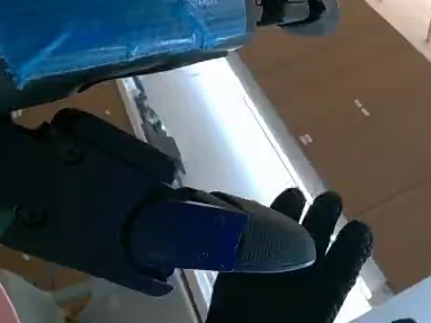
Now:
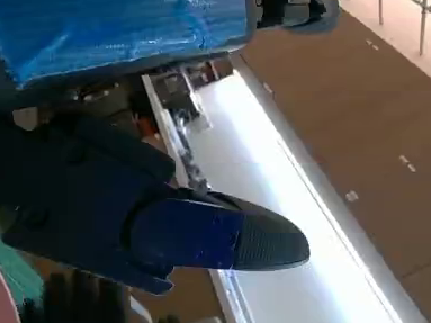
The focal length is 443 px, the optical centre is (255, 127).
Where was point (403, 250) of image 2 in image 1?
[353, 191]
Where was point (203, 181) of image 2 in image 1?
[157, 123]
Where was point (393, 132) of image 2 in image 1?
[349, 76]
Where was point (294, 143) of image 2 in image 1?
[250, 86]
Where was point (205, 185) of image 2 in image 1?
[159, 128]
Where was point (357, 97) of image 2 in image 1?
[315, 40]
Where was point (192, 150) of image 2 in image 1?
[146, 91]
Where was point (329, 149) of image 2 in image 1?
[285, 92]
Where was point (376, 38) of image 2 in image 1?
out of view
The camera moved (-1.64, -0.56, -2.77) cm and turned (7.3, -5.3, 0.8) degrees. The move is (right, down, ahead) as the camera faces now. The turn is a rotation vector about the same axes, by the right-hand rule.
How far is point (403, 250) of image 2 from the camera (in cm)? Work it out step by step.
Same point in image 1: (353, 191)
Lens distortion: small
Corrected for the turn = (353, 191) rotated by (-7.3, 5.3, -0.8) degrees = (402, 251)
Disparity in x = 402 − 403 = -1 px, too small to triangulate
Depth ≈ 202.4 cm
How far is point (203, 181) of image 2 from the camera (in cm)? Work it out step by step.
Same point in image 1: (157, 123)
Lens distortion: small
Corrected for the turn = (157, 123) rotated by (-7.3, 5.3, -0.8) degrees = (199, 180)
Disparity in x = 199 − 203 = -4 px, too small to triangulate
Depth ≈ 264.4 cm
